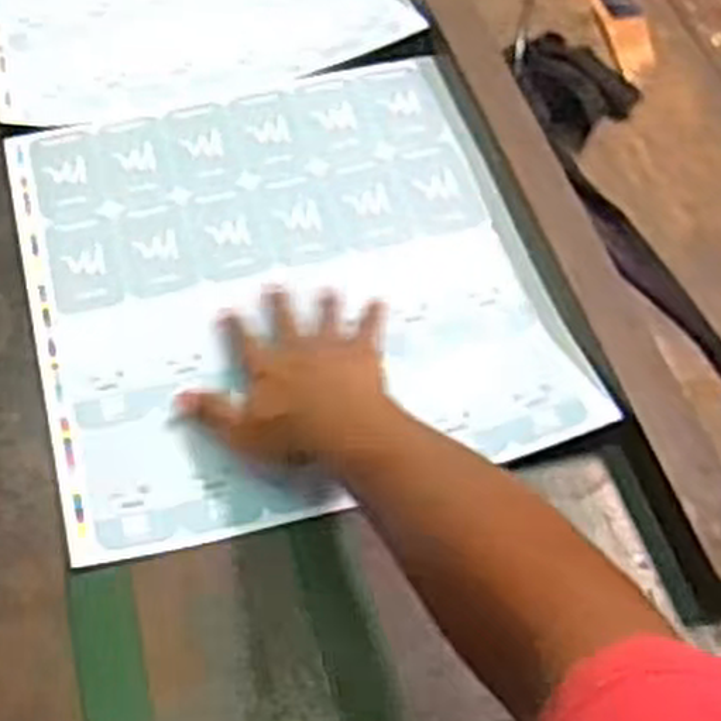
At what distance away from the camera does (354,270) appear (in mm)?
810

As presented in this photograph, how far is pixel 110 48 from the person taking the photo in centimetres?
95.2

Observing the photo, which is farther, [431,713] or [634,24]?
[634,24]

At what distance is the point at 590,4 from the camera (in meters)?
0.997

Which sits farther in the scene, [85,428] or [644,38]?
[644,38]

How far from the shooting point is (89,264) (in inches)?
32.17

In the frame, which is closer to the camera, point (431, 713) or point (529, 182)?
point (431, 713)

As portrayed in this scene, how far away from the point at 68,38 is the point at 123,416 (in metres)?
0.394

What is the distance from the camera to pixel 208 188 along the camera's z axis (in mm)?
864

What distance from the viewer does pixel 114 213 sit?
845mm

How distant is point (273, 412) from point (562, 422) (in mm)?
193

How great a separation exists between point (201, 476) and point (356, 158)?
0.304 meters

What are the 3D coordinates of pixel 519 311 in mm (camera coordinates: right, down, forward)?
(111, -34, 790)

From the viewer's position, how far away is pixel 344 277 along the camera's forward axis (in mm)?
806

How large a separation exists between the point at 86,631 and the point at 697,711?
40.7 centimetres

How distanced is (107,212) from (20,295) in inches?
3.82

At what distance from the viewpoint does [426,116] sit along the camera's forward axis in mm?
911

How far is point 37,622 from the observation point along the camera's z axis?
652 millimetres

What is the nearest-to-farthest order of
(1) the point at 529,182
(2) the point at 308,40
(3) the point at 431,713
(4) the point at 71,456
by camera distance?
(3) the point at 431,713 → (4) the point at 71,456 → (1) the point at 529,182 → (2) the point at 308,40

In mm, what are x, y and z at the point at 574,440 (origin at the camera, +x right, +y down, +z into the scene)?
(137, 52, 721)

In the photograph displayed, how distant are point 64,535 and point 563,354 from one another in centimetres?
35.1

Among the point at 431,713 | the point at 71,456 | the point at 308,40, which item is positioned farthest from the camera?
the point at 308,40

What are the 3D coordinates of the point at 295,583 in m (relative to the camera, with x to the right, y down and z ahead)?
(-0.040, 0.137, 0.671)
